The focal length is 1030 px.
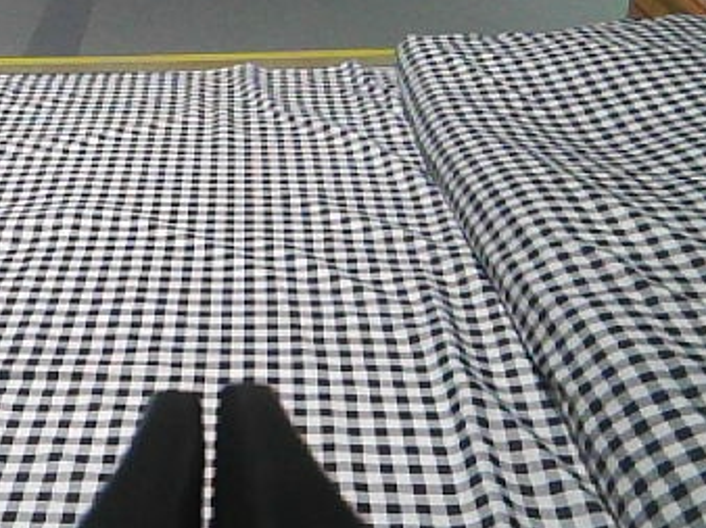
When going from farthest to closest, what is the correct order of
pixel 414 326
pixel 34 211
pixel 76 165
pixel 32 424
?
pixel 76 165
pixel 34 211
pixel 414 326
pixel 32 424

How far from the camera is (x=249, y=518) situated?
0.291 ft

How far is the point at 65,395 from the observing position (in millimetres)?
827

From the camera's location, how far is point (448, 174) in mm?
1155

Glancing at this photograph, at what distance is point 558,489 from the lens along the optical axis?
757 millimetres

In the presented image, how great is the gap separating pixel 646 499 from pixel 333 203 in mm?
528

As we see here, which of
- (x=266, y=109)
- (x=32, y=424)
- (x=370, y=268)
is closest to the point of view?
(x=32, y=424)

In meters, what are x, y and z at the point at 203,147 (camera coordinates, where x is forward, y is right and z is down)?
(1.259, -0.183, -0.144)

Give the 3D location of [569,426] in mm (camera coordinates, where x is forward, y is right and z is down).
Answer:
(801, 156, 119)

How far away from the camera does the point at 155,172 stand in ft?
3.916

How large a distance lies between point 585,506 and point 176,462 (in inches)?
26.91

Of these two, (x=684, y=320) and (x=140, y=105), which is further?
(x=140, y=105)

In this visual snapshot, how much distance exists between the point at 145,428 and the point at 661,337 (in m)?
0.740

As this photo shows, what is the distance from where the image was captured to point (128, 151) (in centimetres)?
124.0

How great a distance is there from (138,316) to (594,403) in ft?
1.304

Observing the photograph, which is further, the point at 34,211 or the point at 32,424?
the point at 34,211

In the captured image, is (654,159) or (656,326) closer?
(656,326)

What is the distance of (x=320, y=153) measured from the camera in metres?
1.254

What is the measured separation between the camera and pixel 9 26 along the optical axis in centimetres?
330.4

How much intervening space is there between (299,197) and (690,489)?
57.6 centimetres

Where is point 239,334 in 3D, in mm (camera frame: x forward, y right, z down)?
(914, -100, 63)

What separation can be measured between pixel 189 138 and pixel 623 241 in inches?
22.35

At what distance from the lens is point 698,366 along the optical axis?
77.0cm
